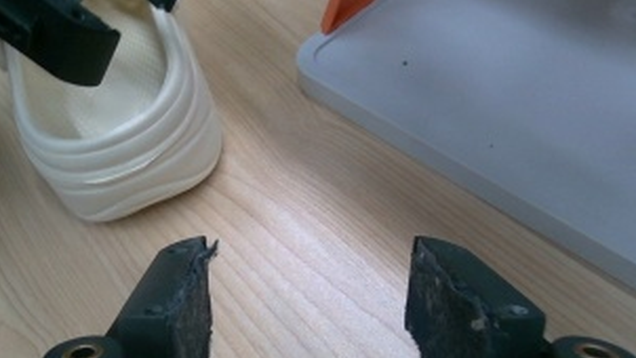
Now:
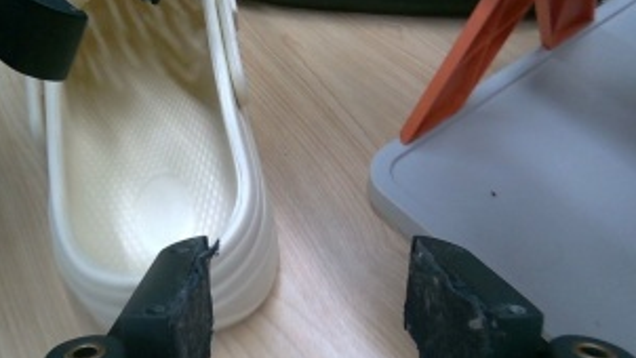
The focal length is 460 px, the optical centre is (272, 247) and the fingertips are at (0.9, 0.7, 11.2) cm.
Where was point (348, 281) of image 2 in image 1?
[284, 151]
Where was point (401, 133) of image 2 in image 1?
[321, 26]
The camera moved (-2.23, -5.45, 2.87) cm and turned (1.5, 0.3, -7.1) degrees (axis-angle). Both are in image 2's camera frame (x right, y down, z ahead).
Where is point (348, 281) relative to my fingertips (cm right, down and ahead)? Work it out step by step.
Match in image 1: (284, 151)
Lens distortion: small
Without the rotation = (284, 151) rotated by (-1.5, -0.3, 7.1) degrees = (293, 166)
Disparity in y = 166 − 281 = -115 px
Pixels from centre = 166 − 247 = -81 px
Depth = (focal length × move down − pixels from centre × move ahead) ÷ disparity = (460 × (-5.45) − (-81) × 2.87) ÷ (-115) = (-2507 − (-232.47)) ÷ (-115) = -2274.53 ÷ (-115) = 19.8 cm
Right of the camera = (x − centre x) × depth ÷ focal length = (348 − 272) × 19.8 ÷ 460 = 3.3 cm
Down from the camera = (y − centre y) × depth ÷ focal length = (281 − 247) × 19.8 ÷ 460 = 1.5 cm
Offset = (right, down, depth) − fingertips = (3.3, 1.5, 19.8) − (0.9, 0.7, 11.2) = (2.4, 0.8, 8.6) cm
If I closed now, would that point be between the fingertips? no
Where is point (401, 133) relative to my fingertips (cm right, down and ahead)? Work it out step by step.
Match in image 1: (321, 26)
Lens distortion: small
Without the rotation = (321, 26) rotated by (-1.5, -0.3, 7.1) degrees = (344, 48)
Disparity in y = 48 − 133 = -85 px
Pixels from centre = 48 − 247 = -199 px
Depth = (focal length × move down − pixels from centre × move ahead) ÷ disparity = (460 × (-5.45) − (-199) × 2.87) ÷ (-85) = (-2507 − (-571.13)) ÷ (-85) = -1935.87 ÷ (-85) = 22.8 cm
Right of the camera = (x − centre x) × depth ÷ focal length = (401 − 272) × 22.8 ÷ 460 = 6.4 cm
Down from the camera = (y − centre y) × depth ÷ focal length = (133 − 247) × 22.8 ÷ 460 = -5.7 cm
Offset = (right, down, depth) − fingertips = (6.4, -5.7, 22.8) − (0.9, 0.7, 11.2) = (5.5, -6.4, 11.6) cm
If I closed now, would that point be between the fingertips? no
